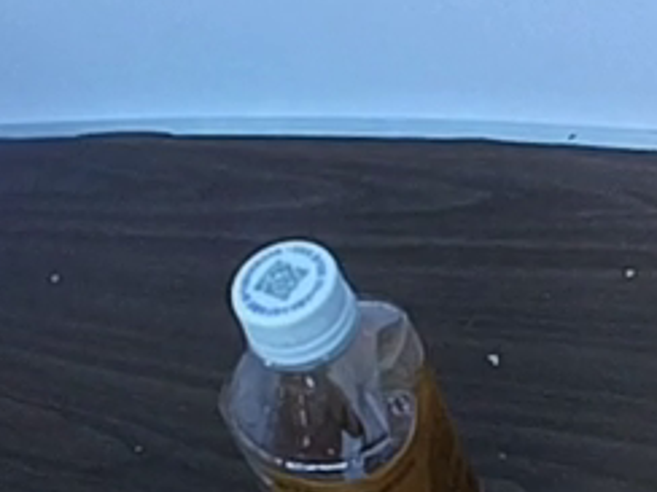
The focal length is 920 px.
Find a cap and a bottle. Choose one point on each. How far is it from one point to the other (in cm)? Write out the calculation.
Cap: at (292, 299), depth ≈ 23.3 cm
Bottle: at (335, 410), depth ≈ 25.2 cm
Gap across the image ≈ 3.1 cm
Depth gap = 25.2 - 23.3 = 1.9 cm
Total distance = √(gap across the image² + depth gap²) = √(3.1² + 1.9²) = 3.6 cm
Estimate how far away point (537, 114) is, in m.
0.55
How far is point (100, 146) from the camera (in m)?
0.61
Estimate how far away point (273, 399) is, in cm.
25.4
